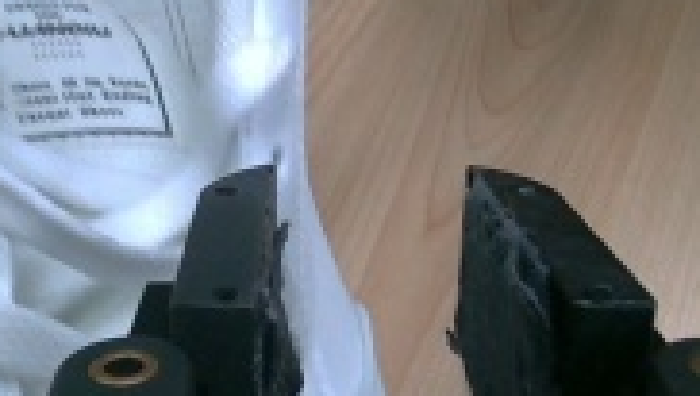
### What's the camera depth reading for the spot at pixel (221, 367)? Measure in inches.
2.9

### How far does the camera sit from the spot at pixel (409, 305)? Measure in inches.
8.6

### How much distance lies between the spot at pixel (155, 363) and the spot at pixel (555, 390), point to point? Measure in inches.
1.4

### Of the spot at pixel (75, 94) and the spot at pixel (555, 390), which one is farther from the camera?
spot at pixel (75, 94)

